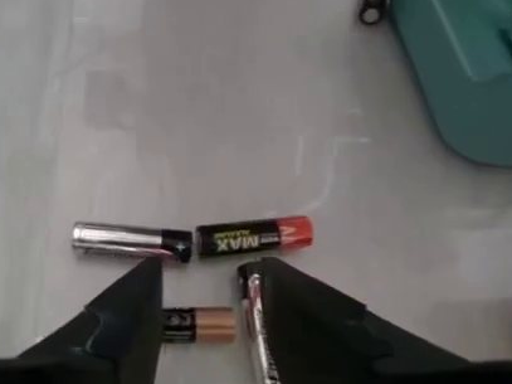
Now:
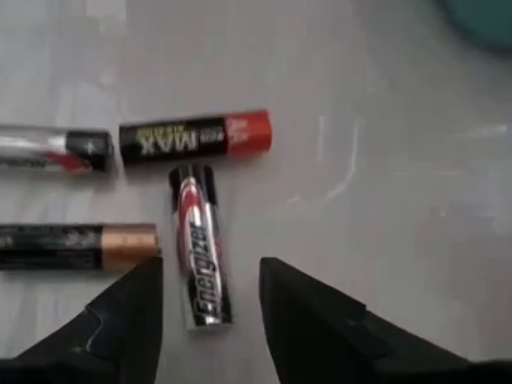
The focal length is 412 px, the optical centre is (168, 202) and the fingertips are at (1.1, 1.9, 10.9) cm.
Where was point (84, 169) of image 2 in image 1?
[175, 262]
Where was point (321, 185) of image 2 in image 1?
[348, 277]
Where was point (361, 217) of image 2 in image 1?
[377, 302]
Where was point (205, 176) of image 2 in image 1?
[266, 272]
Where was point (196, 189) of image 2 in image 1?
[260, 282]
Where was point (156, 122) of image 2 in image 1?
[226, 226]
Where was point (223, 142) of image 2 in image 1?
[277, 243]
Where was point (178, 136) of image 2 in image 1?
[244, 238]
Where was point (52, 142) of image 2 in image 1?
[151, 240]
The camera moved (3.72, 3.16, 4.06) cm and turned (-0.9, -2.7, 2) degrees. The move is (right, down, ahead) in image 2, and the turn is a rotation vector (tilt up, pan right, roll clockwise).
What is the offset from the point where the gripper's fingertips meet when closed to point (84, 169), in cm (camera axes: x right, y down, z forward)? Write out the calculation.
Same point in image 1: (175, 262)
Lens distortion: small
Corrected for the turn = (175, 262) rotated by (0.9, 2.7, -2) degrees = (196, 255)
Shift in x = 196 - 84 = 112 px
Pixels from centre = 196 - 168 = 28 px
Depth = (focal length * move right - pixels from centre * move ahead) / shift = (412 * 3.72 - 28 * 4.06) / 112 = (1532.64 - 113.68) / 112 = 1418.96 / 112 = 12.7 cm
Right of the camera = (x - centre x) * depth / focal length = (84 - 168) * 12.7 / 412 = -2.6 cm
Down from the camera = (y - centre y) * depth / focal length = (169 - 202) * 12.7 / 412 = -1.0 cm
From the fingertips = (right, down, depth) - fingertips = (-2.6, -1.0, 12.7) - (1.1, 1.9, 10.9) = (-3.7, -2.9, 1.8) cm
Would closing now pinch that exact spot? no
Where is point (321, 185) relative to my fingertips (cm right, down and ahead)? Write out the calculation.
Same point in image 1: (348, 277)
Lens distortion: small
Corrected for the turn = (348, 277) rotated by (0.9, 2.7, -2) degrees = (374, 265)
Shift in y = 265 - 185 = 80 px
Pixels from centre = 265 - 202 = 63 px
Depth = (focal length * move down - pixels from centre * move ahead) / shift = (412 * 3.16 - 63 * 4.06) / 80 = (1301.92 - 255.78) / 80 = 1046.14 / 80 = 13.1 cm
Right of the camera = (x - centre x) * depth / focal length = (321 - 168) * 13.1 / 412 = 4.9 cm
Down from the camera = (y - centre y) * depth / focal length = (185 - 202) * 13.1 / 412 = -0.5 cm
From the fingertips = (right, down, depth) - fingertips = (4.9, -0.5, 13.1) - (1.1, 1.9, 10.9) = (3.8, -2.4, 2.2) cm
Would closing now pinch that exact spot? no
